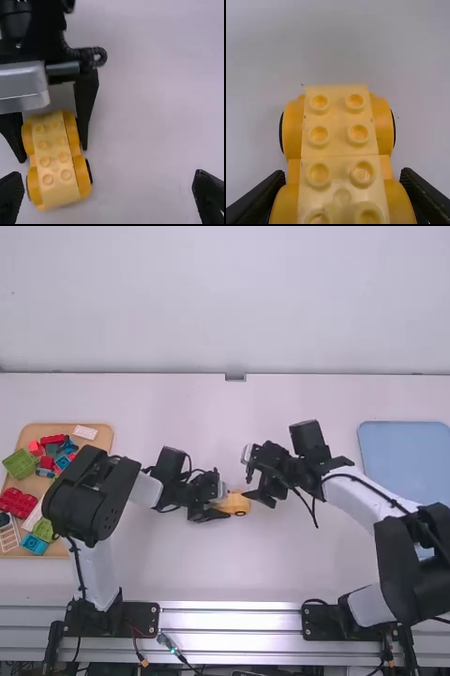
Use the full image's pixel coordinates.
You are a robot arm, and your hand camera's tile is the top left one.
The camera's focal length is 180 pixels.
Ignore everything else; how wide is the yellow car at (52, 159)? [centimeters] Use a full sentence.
In reality, the yellow car at (52, 159) is 4.9 cm wide.
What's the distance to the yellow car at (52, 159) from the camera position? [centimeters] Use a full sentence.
The yellow car at (52, 159) has a depth from the camera of 16.4 cm.
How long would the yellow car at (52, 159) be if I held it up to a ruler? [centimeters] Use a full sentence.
The overall length of the yellow car at (52, 159) works out to 8.6 cm.
